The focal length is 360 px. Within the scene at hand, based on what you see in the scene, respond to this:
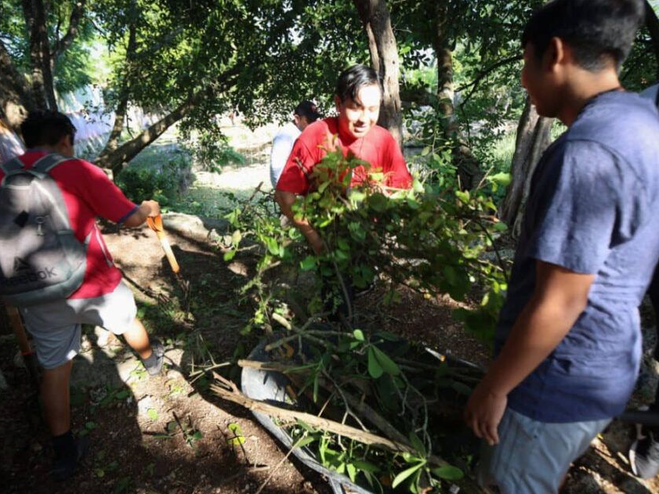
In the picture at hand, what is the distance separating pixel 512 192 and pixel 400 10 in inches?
107

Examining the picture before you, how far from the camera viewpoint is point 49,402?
1.97 meters

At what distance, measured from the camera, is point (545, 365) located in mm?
1138

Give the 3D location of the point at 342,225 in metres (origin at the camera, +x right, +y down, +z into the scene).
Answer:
(0.06, -0.11, 1.85)

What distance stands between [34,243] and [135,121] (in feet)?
88.3

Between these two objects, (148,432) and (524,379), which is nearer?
(524,379)

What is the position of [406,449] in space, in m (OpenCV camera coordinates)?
(0.33, 0.88, 1.57)

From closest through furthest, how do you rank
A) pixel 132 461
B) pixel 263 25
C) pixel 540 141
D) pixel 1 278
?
pixel 1 278 → pixel 132 461 → pixel 540 141 → pixel 263 25

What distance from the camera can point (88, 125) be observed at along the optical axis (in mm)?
19397

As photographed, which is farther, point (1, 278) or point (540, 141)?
point (540, 141)

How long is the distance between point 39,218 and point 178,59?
15.3 feet

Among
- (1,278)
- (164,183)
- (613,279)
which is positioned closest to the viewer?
(613,279)

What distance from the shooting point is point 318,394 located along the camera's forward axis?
7.05 ft

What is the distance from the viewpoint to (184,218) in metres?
6.08

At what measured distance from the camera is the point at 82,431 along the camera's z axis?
8.02 feet

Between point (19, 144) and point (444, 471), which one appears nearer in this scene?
point (444, 471)

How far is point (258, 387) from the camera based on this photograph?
2166mm

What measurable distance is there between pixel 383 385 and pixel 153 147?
20.7m

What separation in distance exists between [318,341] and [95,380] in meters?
2.08

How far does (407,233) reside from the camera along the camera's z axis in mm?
1628

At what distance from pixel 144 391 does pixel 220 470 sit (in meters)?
0.99

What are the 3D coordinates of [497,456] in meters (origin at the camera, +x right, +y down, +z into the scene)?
(0.60, 0.75, 1.31)

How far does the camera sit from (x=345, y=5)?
4.49m
